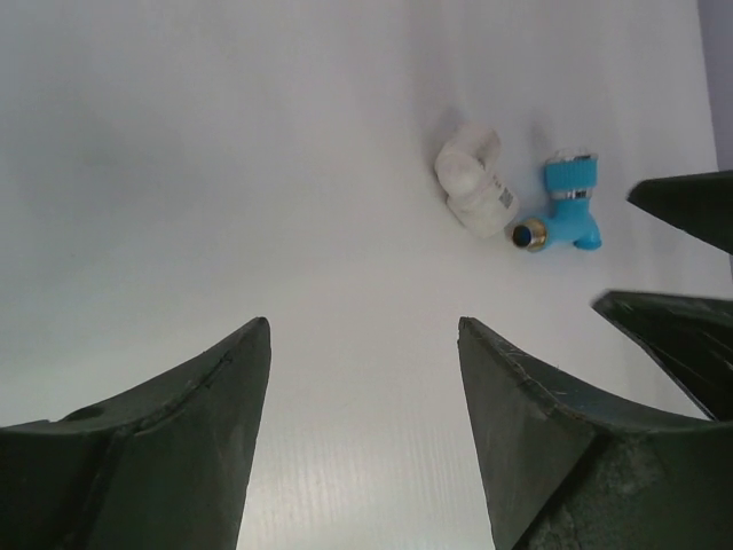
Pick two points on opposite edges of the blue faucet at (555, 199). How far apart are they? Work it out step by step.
True size ~ 6.8 cm
Opposite edges: (553, 157), (557, 242)
Size in the image = sqrt((557 - 553)**2 + (242 - 157)**2) = 85 px
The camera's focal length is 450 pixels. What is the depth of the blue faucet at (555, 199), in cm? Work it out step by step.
Depth = focal length * true size / size in the image = 450 * 6.8 / 85 = 36.0 cm
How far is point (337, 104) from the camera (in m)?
0.252
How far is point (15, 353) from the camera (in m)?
0.162
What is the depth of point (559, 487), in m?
0.072
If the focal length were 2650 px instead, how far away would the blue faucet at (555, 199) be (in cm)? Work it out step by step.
Depth = focal length * true size / size in the image = 2650 * 6.8 / 85 = 212.0 cm
